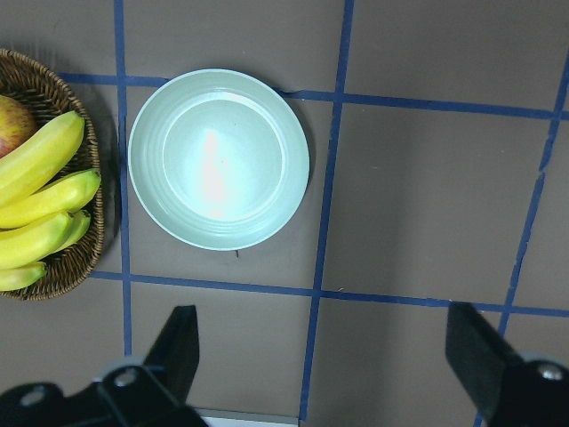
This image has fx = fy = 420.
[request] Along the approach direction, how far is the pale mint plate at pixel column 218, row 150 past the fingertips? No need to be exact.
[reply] ~32 cm
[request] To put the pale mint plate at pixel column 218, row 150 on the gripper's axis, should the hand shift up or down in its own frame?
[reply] up
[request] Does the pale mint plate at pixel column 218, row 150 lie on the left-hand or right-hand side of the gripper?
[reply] left
